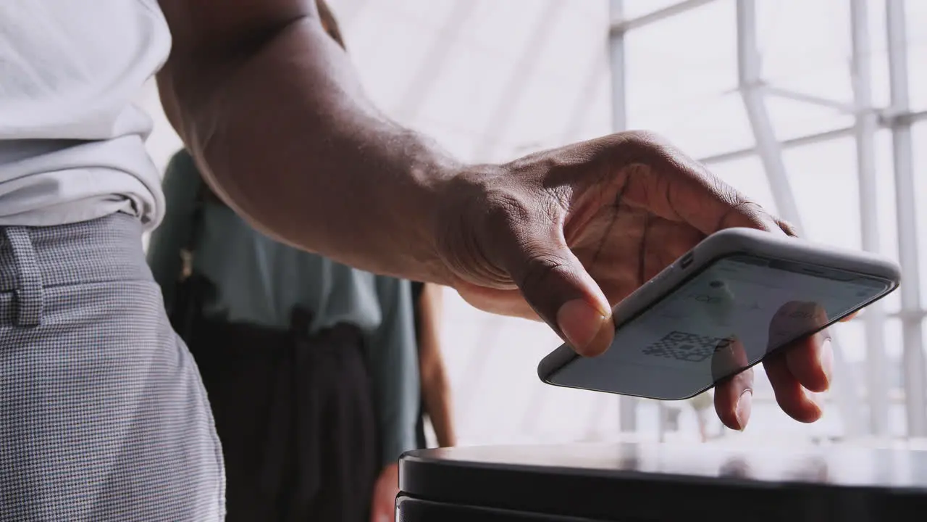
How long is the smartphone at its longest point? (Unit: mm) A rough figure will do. 141 millimeters.
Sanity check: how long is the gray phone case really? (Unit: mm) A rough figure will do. 134 millimeters.
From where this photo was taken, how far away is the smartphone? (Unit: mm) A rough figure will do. 492 millimeters.
